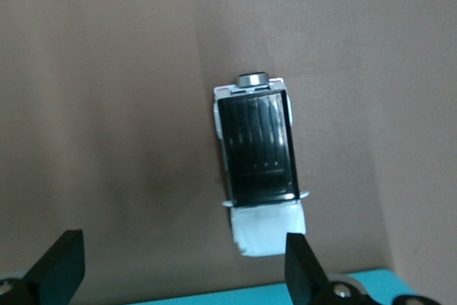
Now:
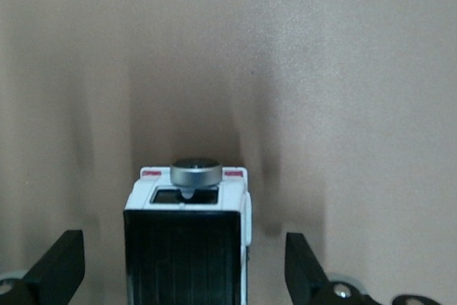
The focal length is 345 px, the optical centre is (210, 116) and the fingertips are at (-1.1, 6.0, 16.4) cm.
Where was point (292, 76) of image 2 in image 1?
[303, 17]
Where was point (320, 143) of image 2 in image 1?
[327, 58]
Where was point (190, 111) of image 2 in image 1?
[239, 48]
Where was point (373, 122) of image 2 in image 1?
[361, 39]
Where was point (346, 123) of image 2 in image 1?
[343, 42]
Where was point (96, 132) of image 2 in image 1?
[177, 72]
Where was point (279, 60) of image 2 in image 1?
[293, 8]
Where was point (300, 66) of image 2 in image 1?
[307, 9]
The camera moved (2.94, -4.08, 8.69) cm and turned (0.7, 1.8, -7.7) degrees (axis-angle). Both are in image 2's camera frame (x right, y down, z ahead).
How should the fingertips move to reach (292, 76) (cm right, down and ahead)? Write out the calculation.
Match in image 1: (303, 17)
Lens distortion: small
With the camera's turn undone = (303, 17) rotated by (-0.7, -1.8, 7.7) degrees = (303, 35)
Disparity in y = 35 - 76 = -41 px
Pixels from centre = 35 - 116 = -81 px
Depth = (focal length * move down - pixels from centre * move ahead) / disparity = (345 * (-4.08) - (-81) * 8.69) / (-41) = (-1407.6 - (-703.89)) / (-41) = -703.71 / (-41) = 17.2 cm
Right of the camera = (x - centre x) * depth / focal length = (292 - 210) * 17.2 / 345 = 4.1 cm
Down from the camera = (y - centre y) * depth / focal length = (76 - 116) * 17.2 / 345 = -2.0 cm
From the fingertips = (right, down, depth) - fingertips = (4.1, -2.0, 17.2) - (-1.1, 6.0, 16.4) = (5.2, -8.0, 0.8) cm
Is that point where the fingertips would close? no
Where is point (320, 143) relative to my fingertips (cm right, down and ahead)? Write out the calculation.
Match in image 1: (327, 58)
Lens distortion: small
With the camera's turn undone = (327, 58) rotated by (-0.7, -1.8, 7.7) degrees = (321, 78)
Disparity in y = 78 - 143 = -65 px
Pixels from centre = 78 - 116 = -38 px
Depth = (focal length * move down - pixels from centre * move ahead) / disparity = (345 * (-4.08) - (-38) * 8.69) / (-65) = (-1407.6 - (-330.22)) / (-65) = -1077.38 / (-65) = 16.6 cm
Right of the camera = (x - centre x) * depth / focal length = (320 - 210) * 16.6 / 345 = 5.3 cm
Down from the camera = (y - centre y) * depth / focal length = (143 - 116) * 16.6 / 345 = 1.3 cm
From the fingertips = (right, down, depth) - fingertips = (5.3, 1.3, 16.6) - (-1.1, 6.0, 16.4) = (6.4, -4.7, 0.2) cm
Is that point where the fingertips would close? no
